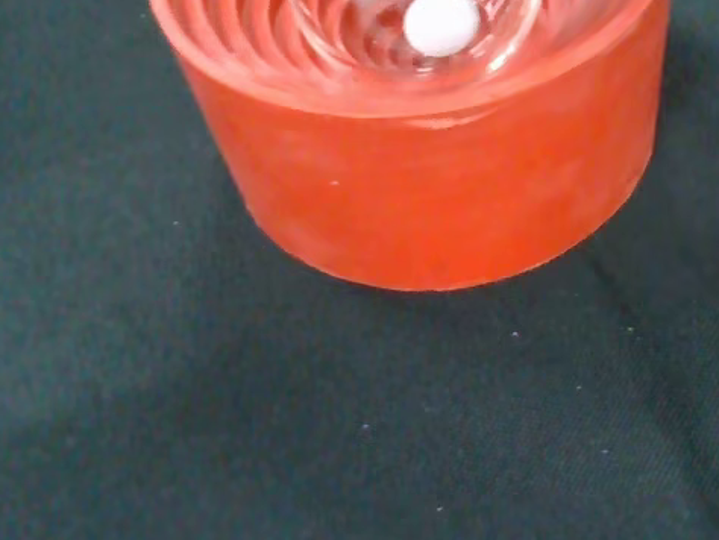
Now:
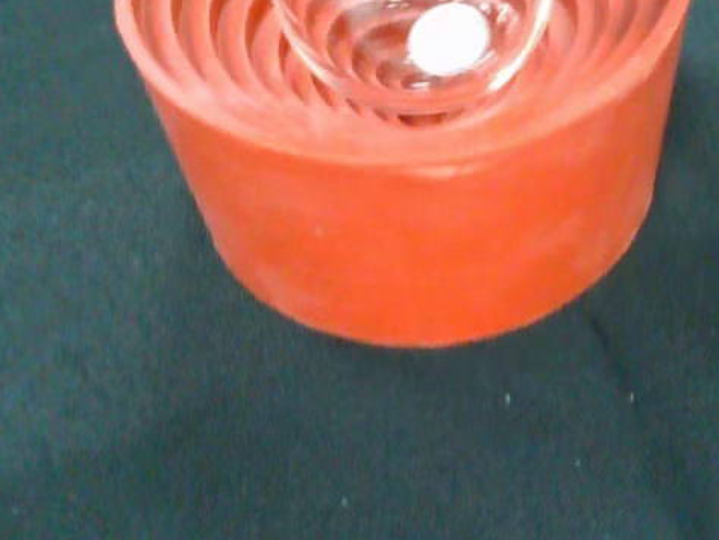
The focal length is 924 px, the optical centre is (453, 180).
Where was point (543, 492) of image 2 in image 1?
[547, 415]
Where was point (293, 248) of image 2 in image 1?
[313, 197]
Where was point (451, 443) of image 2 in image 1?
[462, 374]
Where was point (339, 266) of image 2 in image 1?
[354, 213]
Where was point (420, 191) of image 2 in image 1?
[422, 137]
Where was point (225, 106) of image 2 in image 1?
[247, 69]
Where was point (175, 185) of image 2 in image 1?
[209, 155]
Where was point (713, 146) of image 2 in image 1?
[711, 102]
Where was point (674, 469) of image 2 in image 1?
[668, 392]
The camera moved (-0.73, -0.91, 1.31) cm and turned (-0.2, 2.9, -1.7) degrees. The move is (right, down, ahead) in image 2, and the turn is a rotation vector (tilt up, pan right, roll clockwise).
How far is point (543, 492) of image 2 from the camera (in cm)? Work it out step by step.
Same point in image 1: (547, 415)
Lens distortion: small
Corrected for the turn = (547, 415) rotated by (0.2, -2.9, 1.7) degrees = (493, 413)
Shift in y = 413 − 492 = -79 px
Pixels from centre = 413 − 180 = 233 px
Depth = (focal length × move down − pixels from centre × move ahead) ÷ shift = (924 × (-0.91) − 233 × 1.31) ÷ (-79) = (-840.84 − 305.23) ÷ (-79) = -1146.07 ÷ (-79) = 14.5 cm
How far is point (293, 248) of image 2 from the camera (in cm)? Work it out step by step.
Same point in image 1: (313, 197)
Lens distortion: small
Corrected for the turn = (313, 197) rotated by (0.2, -2.9, 1.7) degrees = (264, 189)
Shift in y = 189 − 248 = -59 px
Pixels from centre = 189 − 180 = 9 px
Depth = (focal length × move down − pixels from centre × move ahead) ÷ shift = (924 × (-0.91) − 9 × 1.31) ÷ (-59) = (-840.84 − 11.79) ÷ (-59) = -852.63 ÷ (-59) = 14.5 cm
